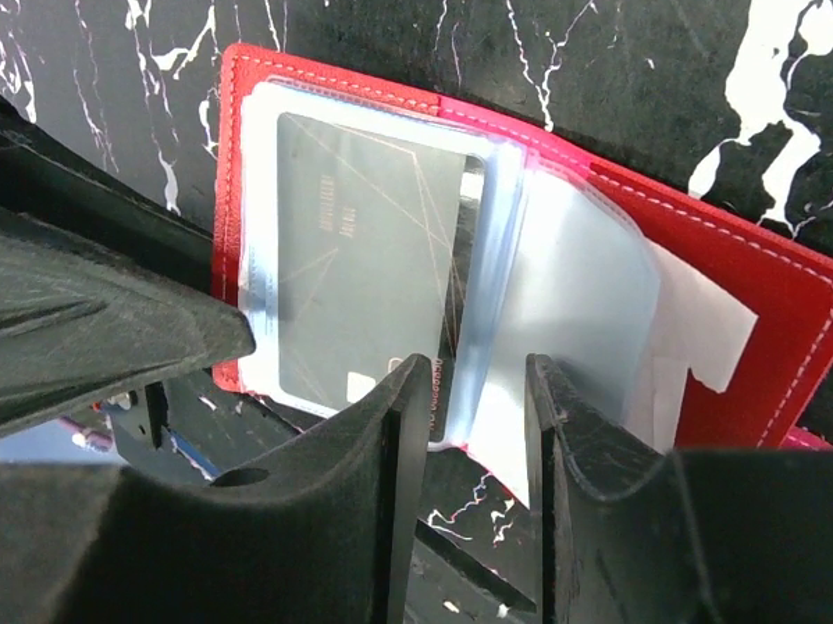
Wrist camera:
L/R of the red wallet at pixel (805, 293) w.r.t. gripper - right
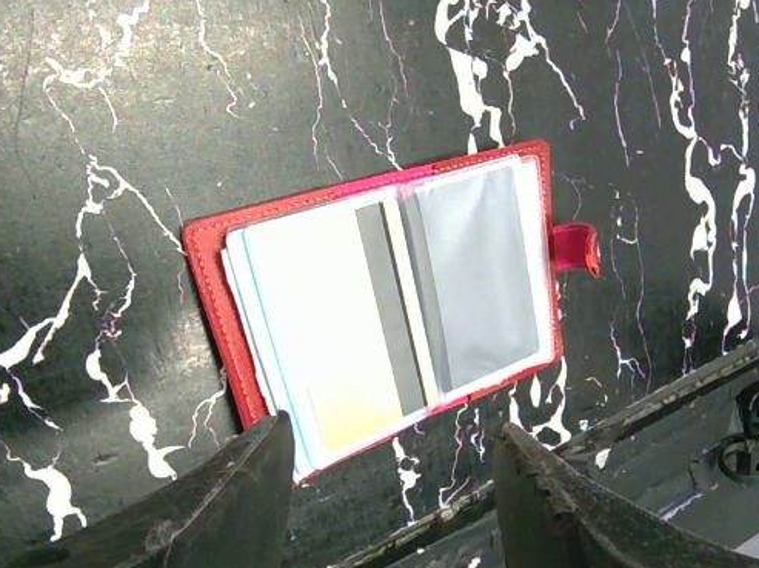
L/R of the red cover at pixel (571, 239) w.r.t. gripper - right
